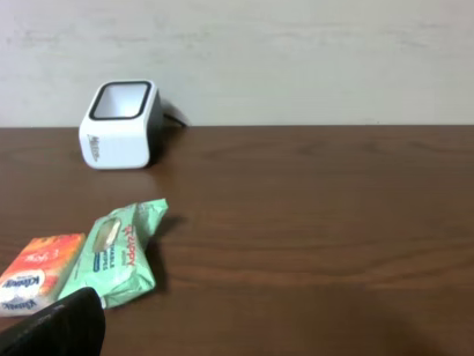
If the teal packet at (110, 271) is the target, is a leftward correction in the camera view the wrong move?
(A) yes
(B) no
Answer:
B
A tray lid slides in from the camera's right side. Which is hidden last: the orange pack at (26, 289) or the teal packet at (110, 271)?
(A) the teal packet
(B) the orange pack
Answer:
B
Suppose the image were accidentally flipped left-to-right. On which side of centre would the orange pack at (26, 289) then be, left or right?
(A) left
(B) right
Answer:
B
